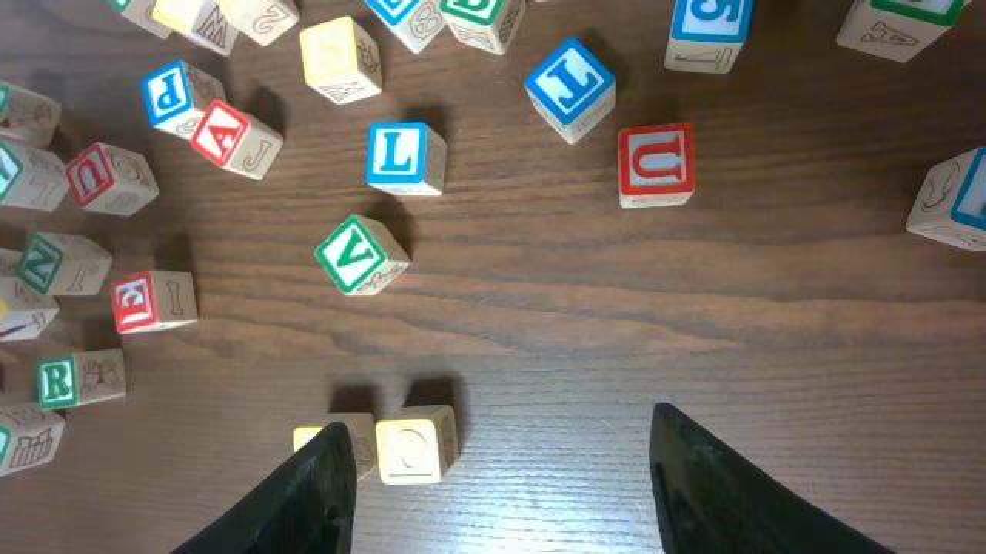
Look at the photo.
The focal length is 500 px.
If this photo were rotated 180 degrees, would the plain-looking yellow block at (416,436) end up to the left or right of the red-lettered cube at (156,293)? left
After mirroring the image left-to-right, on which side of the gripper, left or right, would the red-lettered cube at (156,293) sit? right
